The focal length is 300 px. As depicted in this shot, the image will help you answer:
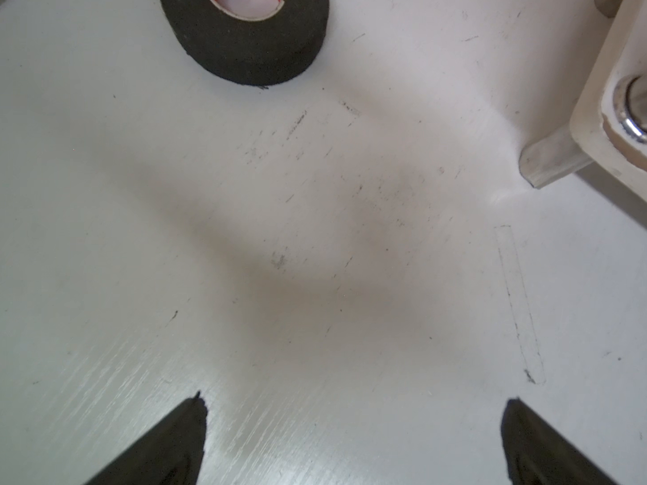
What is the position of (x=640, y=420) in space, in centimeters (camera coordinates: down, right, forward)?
(10.3, 19.7, 16.4)

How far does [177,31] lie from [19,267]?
0.424ft

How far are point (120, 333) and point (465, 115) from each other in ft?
0.733

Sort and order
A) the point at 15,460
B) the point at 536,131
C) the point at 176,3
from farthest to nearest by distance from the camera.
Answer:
the point at 536,131
the point at 176,3
the point at 15,460

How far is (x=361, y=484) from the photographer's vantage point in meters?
0.147

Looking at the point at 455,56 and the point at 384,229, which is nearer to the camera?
the point at 384,229

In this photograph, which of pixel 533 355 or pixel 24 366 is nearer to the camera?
pixel 24 366

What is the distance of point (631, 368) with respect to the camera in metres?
0.169

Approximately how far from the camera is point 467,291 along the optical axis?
16.7 cm

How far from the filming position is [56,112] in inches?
6.46

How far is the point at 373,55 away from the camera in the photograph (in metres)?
0.187

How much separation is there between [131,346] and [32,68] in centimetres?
14.0

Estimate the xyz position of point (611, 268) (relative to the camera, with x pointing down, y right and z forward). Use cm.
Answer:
(1.6, 19.1, 17.9)

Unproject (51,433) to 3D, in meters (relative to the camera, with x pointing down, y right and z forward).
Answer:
(0.078, -0.116, 0.141)

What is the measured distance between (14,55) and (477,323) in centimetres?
27.6

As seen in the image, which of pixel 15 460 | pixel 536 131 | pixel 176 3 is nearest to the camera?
pixel 15 460

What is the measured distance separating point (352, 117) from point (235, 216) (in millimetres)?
86

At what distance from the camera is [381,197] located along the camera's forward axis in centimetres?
17.2

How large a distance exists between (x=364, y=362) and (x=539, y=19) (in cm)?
25.9

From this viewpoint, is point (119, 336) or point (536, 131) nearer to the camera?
point (119, 336)

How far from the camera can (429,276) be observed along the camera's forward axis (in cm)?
16.7

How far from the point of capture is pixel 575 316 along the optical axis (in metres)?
0.171

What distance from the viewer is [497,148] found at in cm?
18.5
